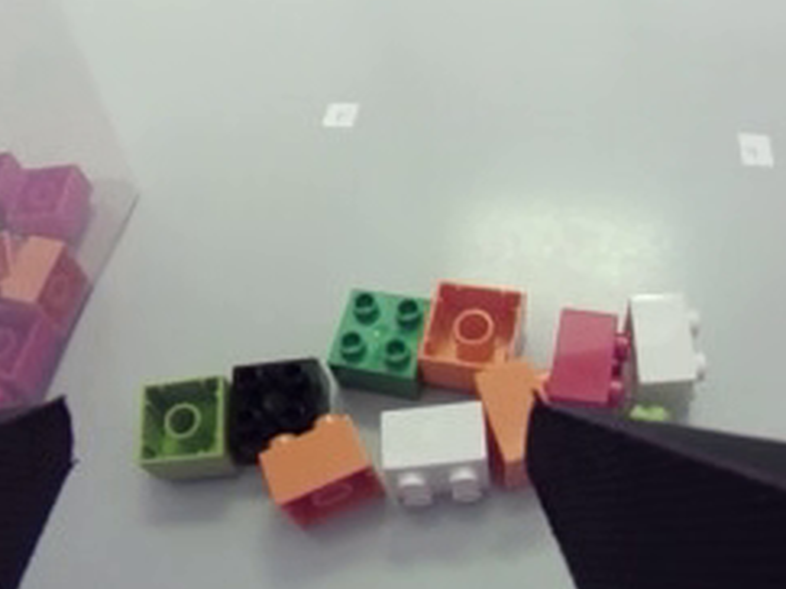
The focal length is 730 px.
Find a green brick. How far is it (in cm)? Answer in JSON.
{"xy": [373, 354], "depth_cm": 24.8}
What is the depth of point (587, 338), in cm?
21.7
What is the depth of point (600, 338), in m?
0.215
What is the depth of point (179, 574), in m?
0.236
